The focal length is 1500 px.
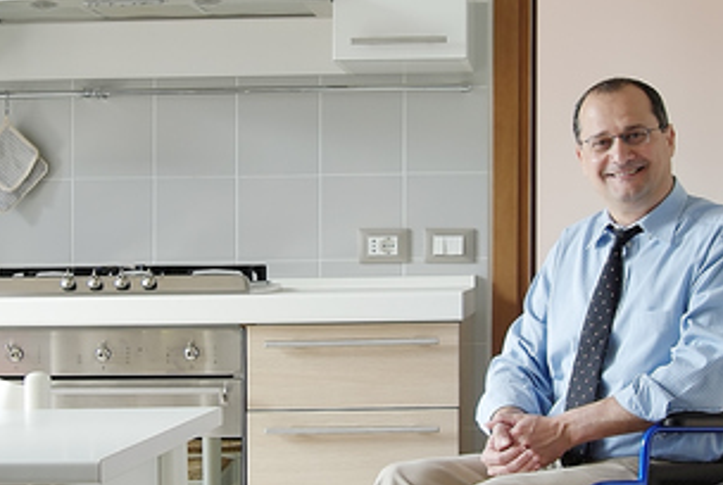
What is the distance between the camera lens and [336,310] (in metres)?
2.89

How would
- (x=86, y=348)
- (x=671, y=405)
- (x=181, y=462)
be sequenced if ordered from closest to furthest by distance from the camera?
(x=181, y=462)
(x=671, y=405)
(x=86, y=348)

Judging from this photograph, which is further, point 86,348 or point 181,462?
point 86,348

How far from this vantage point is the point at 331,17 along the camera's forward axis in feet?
11.0

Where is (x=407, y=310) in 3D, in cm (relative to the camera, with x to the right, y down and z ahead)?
(9, 13, 290)

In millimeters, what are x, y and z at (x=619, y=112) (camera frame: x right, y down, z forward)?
(468, -235, 2713)

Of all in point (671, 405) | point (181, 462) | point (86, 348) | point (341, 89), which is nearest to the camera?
point (181, 462)

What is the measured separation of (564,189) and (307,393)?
3.59m

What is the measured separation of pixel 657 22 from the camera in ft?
20.7

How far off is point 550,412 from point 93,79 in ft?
4.63

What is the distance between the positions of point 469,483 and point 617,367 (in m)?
0.35

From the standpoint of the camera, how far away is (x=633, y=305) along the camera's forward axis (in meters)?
2.68

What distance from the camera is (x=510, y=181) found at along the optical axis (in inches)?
131

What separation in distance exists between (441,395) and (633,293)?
0.45 meters

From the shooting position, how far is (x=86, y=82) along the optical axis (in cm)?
359

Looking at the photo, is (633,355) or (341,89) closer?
(633,355)

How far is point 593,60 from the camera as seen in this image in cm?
634

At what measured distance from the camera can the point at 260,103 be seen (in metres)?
3.54

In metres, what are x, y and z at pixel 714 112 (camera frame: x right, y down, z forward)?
(1.47, -0.54, 6.19)

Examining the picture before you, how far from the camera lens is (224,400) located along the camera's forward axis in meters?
2.93

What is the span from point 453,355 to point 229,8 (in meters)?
0.96

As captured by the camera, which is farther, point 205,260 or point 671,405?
point 205,260

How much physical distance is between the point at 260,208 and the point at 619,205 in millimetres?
1051
